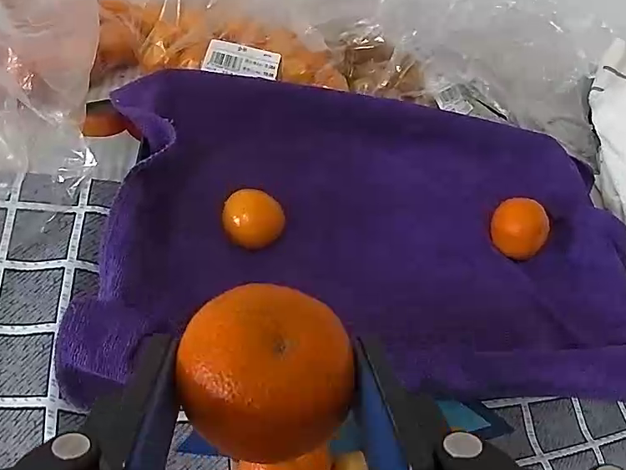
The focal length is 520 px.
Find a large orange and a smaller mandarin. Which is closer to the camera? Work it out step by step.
Large orange: pixel (265, 378), depth ≈ 10.0 cm
Smaller mandarin: pixel (252, 216), depth ≈ 27.6 cm
Comparison: 10.0 < 27.6
Closer: large orange
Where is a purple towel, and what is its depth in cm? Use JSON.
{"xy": [386, 190], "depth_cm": 34.6}
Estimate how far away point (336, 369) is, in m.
0.105
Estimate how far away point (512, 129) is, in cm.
38.1
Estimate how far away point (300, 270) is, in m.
0.288
